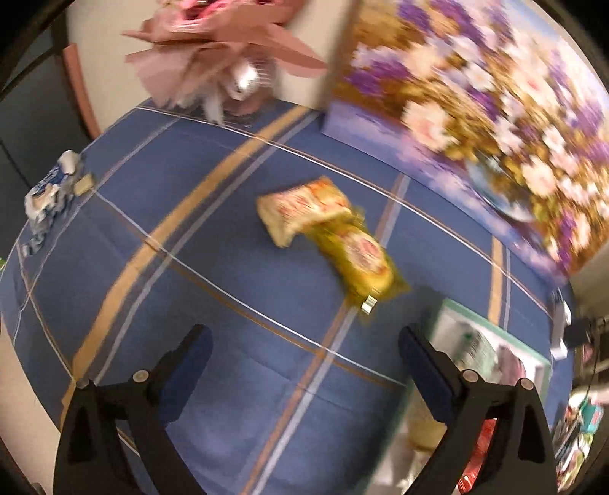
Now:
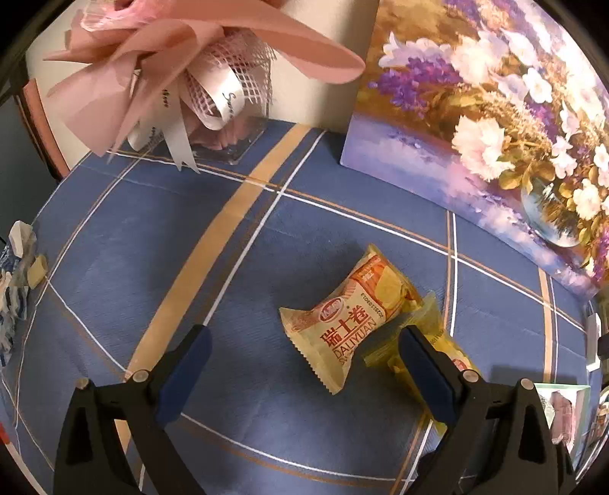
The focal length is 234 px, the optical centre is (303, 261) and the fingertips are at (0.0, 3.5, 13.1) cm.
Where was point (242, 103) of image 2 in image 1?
[257, 87]
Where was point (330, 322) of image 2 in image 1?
[283, 200]
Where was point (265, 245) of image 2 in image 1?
[261, 172]
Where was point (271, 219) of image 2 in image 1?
[268, 160]
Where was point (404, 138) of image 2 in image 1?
[368, 117]
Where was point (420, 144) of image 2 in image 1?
[380, 121]
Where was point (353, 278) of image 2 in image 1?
[305, 185]
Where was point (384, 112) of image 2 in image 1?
[354, 98]
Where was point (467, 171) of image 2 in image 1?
[416, 142]
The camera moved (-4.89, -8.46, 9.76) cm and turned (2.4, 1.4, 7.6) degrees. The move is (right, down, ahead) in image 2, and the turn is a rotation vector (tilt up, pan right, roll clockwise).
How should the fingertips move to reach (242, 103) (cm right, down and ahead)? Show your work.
Same point in image 1: (257, 87)
Lens distortion: too large to triangulate
Depth ≈ 14.6 cm
Right of the camera ≈ -4.7 cm
Down from the camera ≈ -12.1 cm
From the fingertips = (right, down, depth) − fingertips = (-4.7, -12.1, 14.6) − (0.0, 3.5, 13.1) = (-4.7, -15.6, 1.5) cm
Would the fingertips close on that exact spot? no
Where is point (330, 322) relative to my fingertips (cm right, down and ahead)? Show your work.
Same point in image 1: (283, 200)
Lens distortion: small
Without the rotation = (283, 200) rotated by (-2.4, -1.4, -7.6) degrees = (270, 214)
Parallax in y = 214 − 322 = -108 px
Pixels from centre = 214 − 261 = -47 px
Depth = (focal length × move down − pixels from centre × move ahead) ÷ parallax = (234 × (-8.46) − (-47) × 9.76) ÷ (-108) = (-1979.64 − (-458.72)) ÷ (-108) = -1520.92 ÷ (-108) = 14.1 cm
Right of the camera = (x − centre x) × depth ÷ focal length = (330 − 303) × 14.1 ÷ 234 = 1.6 cm
Down from the camera = (y − centre y) × depth ÷ focal length = (322 − 261) × 14.1 ÷ 234 = 3.7 cm
From the fingertips = (right, down, depth) − fingertips = (1.6, 3.7, 14.1) − (0.0, 3.5, 13.1) = (1.6, 0.2, 1.0) cm
Would the fingertips close on that exact spot? maybe
